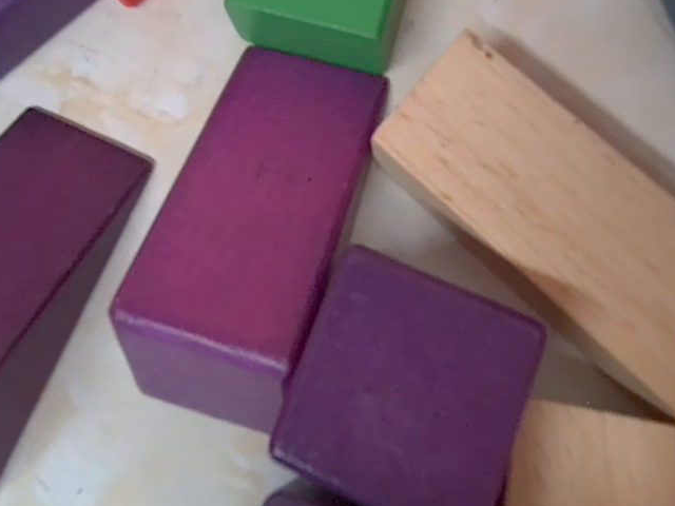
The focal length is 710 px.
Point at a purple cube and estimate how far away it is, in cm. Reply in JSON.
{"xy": [213, 309], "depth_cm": 10.6}
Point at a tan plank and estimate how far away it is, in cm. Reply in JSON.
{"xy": [663, 300], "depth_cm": 10.7}
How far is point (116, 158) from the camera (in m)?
0.135
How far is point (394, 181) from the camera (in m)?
0.125
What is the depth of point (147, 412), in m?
0.125
